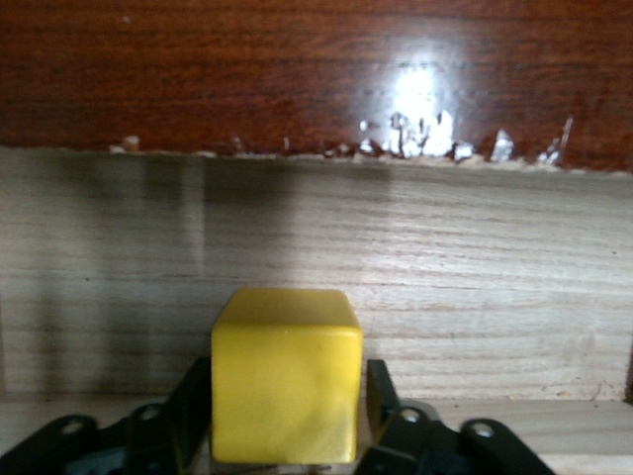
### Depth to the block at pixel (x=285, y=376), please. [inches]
4.9 in

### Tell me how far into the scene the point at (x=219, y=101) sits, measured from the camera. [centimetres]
7.8 cm

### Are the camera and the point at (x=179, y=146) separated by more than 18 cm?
no

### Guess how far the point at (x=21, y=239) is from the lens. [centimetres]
16.4 cm

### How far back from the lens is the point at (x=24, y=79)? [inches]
3.0 in

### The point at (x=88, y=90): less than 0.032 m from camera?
no

